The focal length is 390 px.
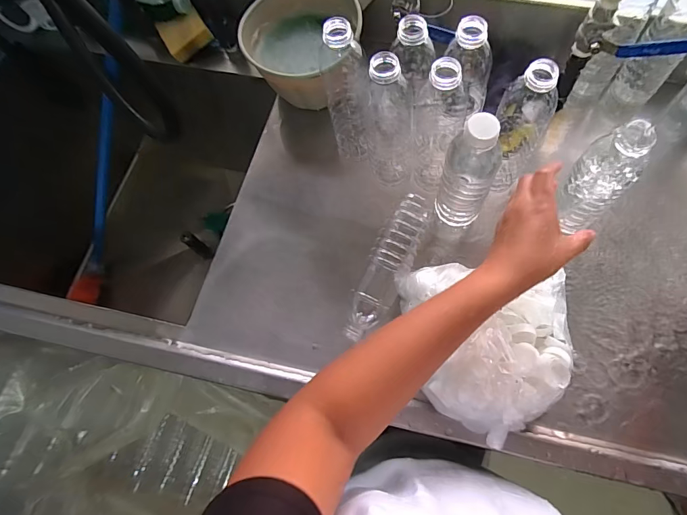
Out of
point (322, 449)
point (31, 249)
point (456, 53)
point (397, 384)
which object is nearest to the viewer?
point (322, 449)

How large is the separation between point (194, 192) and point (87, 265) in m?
0.30

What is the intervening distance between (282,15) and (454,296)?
513mm

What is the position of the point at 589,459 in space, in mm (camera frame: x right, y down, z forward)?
(290, 237, 422)

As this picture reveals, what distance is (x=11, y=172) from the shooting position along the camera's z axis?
34.98 inches

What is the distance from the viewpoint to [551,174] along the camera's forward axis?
36.7 cm

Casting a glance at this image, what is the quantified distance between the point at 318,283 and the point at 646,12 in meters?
0.56

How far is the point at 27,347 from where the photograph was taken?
31.64 inches

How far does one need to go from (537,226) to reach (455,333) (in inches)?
5.17

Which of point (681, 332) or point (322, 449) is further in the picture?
point (681, 332)

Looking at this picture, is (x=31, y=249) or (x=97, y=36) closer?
(x=97, y=36)

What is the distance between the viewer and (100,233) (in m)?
0.96

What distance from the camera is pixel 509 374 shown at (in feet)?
1.25

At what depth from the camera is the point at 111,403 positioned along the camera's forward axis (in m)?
0.84

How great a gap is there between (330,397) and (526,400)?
22.9 cm

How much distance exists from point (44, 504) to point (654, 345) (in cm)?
104.9

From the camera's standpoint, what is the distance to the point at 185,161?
1.03 metres

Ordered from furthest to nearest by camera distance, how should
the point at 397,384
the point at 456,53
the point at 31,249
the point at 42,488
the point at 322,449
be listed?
the point at 31,249 > the point at 42,488 > the point at 456,53 > the point at 397,384 > the point at 322,449

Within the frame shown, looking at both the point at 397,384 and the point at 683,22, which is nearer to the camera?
the point at 397,384

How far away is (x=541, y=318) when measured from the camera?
43.6 centimetres

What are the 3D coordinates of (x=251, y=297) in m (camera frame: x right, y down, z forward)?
(-0.126, 0.056, 0.567)

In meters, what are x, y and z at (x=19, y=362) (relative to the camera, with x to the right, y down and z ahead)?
(-0.599, 0.197, 0.800)

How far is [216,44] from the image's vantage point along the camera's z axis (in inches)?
28.18
